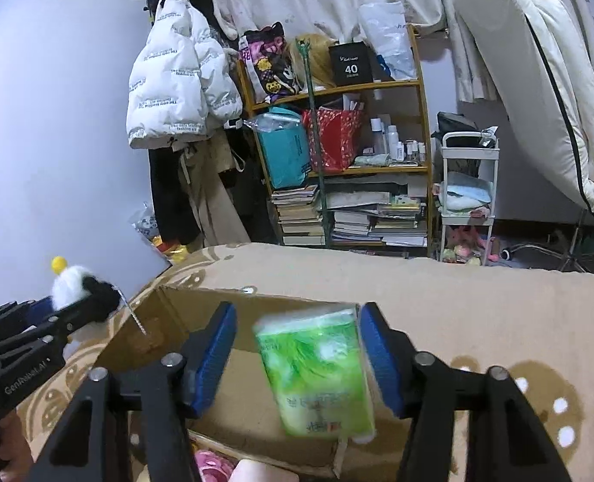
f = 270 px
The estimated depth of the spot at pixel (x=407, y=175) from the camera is 989mm.
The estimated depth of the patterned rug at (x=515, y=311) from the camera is 275mm.
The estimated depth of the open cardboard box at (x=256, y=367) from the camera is 302mm.
